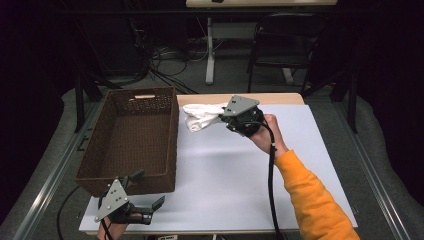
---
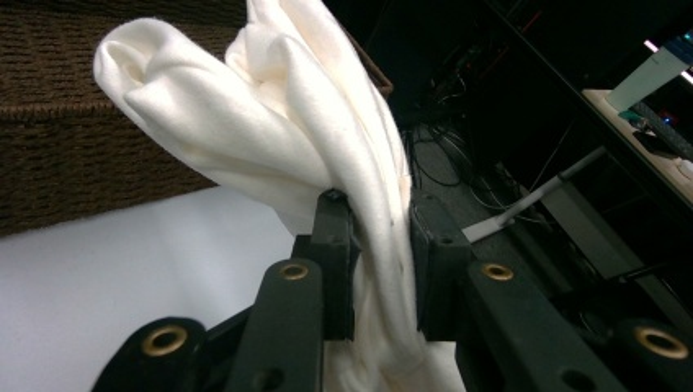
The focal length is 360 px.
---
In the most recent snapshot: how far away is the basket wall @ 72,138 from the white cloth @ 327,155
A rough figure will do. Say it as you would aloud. Twenty-one centimetres.
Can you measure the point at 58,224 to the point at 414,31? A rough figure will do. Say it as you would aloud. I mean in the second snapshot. One hundred forty-four centimetres.
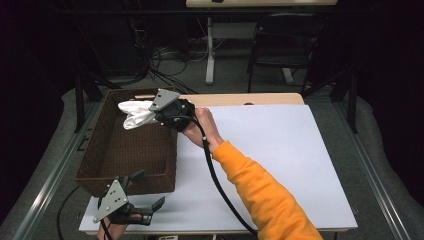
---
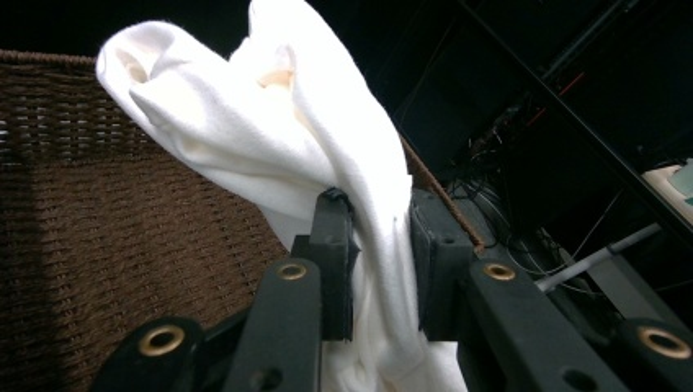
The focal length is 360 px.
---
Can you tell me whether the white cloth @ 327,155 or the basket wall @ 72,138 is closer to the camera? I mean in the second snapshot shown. The white cloth.
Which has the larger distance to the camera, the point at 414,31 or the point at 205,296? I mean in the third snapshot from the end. The point at 414,31.
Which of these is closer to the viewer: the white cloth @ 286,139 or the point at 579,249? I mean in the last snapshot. The white cloth @ 286,139.
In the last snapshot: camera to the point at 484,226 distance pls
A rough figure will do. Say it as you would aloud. One hundred seventy-two centimetres.
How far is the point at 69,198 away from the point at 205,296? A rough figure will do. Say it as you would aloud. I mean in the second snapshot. Twelve centimetres.
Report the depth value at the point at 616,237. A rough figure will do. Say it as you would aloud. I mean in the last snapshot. One hundred forty-two centimetres.
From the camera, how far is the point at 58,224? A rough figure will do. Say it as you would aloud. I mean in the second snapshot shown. Twenty-seven centimetres.
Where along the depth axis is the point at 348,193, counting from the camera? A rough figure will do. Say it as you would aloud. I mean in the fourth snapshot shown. Ten centimetres.
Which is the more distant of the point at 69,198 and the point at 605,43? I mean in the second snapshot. The point at 605,43.
